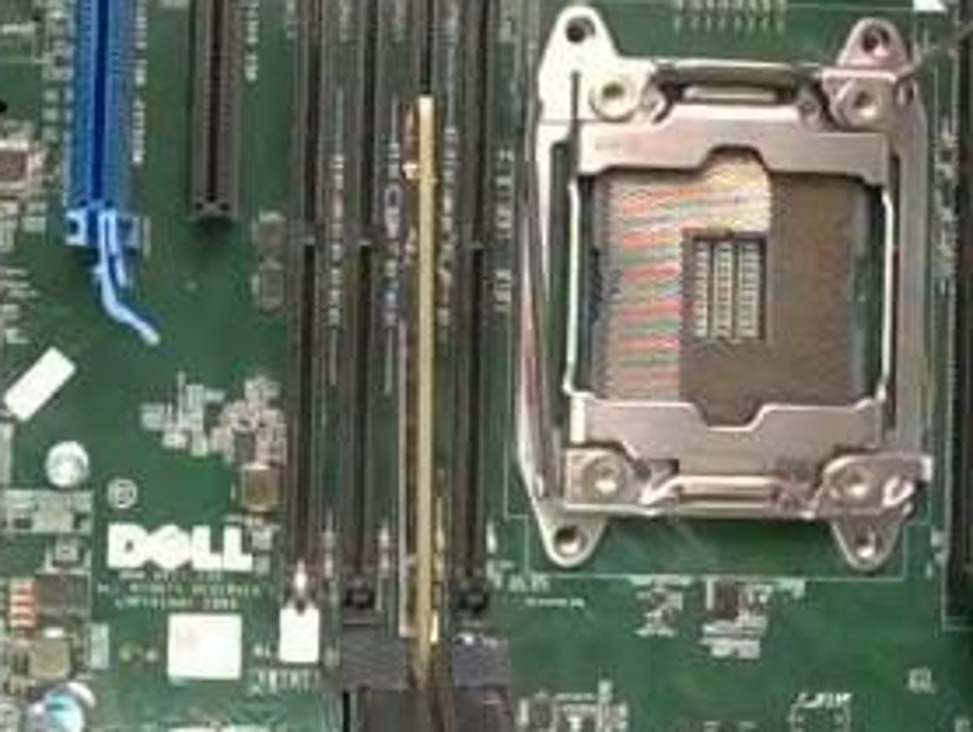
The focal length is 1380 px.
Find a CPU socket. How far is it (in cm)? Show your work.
Location: (719, 334)
Endpoints: (724, 61), (724, 516)
Apparent size = 516 - 61 = 455 px
True size ≈ 8.4 cm
Depth = focal length · true size / apparent size = 1380 · 8.4 / 455 = 25.5 cm
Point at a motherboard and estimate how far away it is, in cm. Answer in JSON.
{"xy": [337, 159], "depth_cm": 25.5}
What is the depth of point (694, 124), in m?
0.25
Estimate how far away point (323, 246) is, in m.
0.25
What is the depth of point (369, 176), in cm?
25.4
